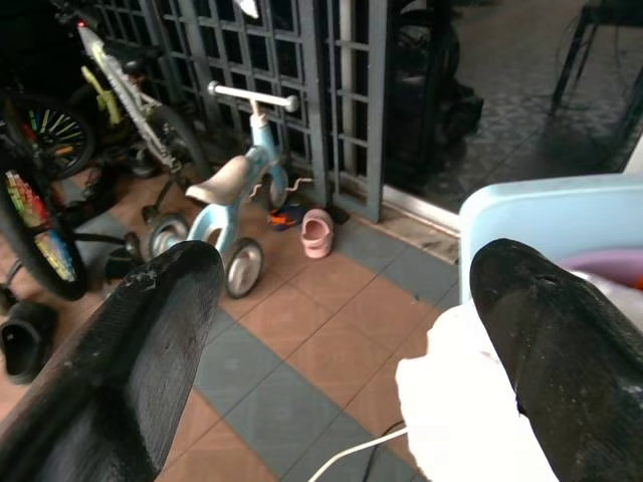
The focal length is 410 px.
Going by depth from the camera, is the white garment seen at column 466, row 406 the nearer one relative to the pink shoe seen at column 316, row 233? yep
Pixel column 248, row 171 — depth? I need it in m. I'd say 1.156 metres.
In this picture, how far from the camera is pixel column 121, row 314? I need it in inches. Somewhere near 2.5 inches.
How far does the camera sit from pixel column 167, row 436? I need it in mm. 71 millimetres or so.
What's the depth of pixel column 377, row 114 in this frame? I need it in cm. Approximately 106.2 centimetres.
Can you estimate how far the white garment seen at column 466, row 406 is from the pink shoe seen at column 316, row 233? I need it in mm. approx 937 millimetres
